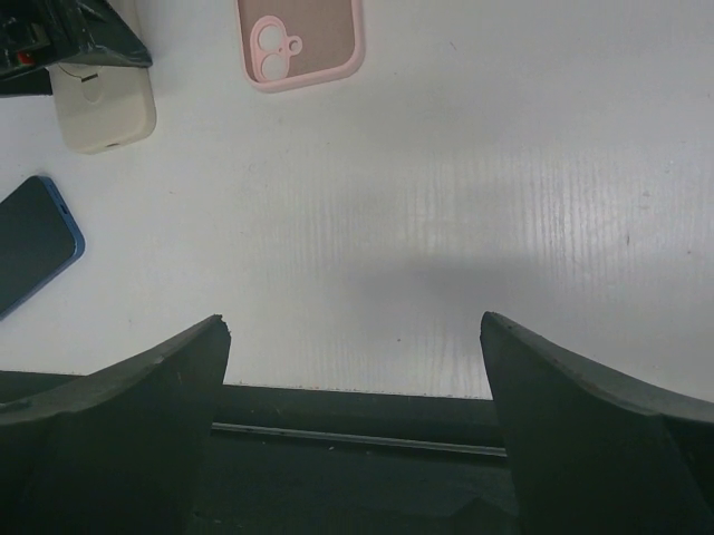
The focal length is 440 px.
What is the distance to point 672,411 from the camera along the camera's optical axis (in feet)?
0.225

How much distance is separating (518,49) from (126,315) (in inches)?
12.19

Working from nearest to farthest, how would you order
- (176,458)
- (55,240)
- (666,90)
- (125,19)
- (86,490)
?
(86,490) < (176,458) < (666,90) < (125,19) < (55,240)

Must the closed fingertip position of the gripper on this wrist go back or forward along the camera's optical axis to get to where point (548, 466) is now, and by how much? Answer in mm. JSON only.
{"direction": "back", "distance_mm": 52}

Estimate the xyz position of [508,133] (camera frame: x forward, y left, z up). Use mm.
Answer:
(233, -81, 75)

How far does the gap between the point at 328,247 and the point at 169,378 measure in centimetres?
17.3

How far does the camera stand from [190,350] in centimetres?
11.6

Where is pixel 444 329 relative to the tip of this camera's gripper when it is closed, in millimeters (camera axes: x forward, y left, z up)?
(104, -52, -15)

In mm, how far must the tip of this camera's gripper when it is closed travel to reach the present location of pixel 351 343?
124

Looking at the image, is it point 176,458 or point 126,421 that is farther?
point 176,458

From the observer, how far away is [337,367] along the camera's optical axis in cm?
27.5

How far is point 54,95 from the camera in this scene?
309 mm

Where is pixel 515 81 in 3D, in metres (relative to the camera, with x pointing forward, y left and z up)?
(0.230, -0.084, 0.102)

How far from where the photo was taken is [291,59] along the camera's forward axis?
26.2cm

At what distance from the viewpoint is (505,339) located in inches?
4.91

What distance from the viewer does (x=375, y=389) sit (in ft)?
0.882

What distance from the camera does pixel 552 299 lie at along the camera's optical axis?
0.236 meters

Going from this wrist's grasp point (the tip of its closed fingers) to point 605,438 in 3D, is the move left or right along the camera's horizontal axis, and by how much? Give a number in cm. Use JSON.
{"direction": "right", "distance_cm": 4.4}

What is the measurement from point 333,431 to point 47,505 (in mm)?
228

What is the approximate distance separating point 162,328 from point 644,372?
30.3 centimetres

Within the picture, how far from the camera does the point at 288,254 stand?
27.7 cm

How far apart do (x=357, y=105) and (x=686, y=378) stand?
0.757 feet

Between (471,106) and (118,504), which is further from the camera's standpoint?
(471,106)

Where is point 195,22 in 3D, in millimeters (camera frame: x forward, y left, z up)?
(279, 105, 162)

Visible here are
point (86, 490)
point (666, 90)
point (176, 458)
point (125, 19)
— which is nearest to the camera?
point (86, 490)

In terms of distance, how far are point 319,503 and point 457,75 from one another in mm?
276
